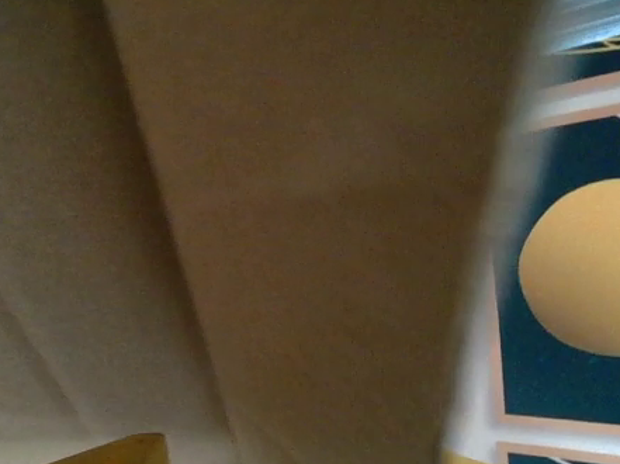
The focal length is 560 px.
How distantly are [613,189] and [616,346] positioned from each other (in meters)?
0.159

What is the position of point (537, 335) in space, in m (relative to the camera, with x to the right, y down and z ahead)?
(0.244, 0.112, 0.616)

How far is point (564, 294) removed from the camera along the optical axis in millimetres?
606

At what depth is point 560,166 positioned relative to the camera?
61.1 cm

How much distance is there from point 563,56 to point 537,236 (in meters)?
0.189

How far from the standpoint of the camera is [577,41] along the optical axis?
596 millimetres

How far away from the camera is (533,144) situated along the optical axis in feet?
2.046

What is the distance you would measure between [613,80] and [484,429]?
1.286 feet

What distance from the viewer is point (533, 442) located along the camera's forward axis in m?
0.615

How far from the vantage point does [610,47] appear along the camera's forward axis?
23.17 inches

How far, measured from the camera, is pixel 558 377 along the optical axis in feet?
1.986

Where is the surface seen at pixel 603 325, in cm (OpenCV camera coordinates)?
(29.8, 9.6, 58.8)

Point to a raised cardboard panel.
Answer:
[332,227]

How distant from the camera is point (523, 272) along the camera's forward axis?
625 millimetres

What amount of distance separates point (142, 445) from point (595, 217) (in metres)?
0.604
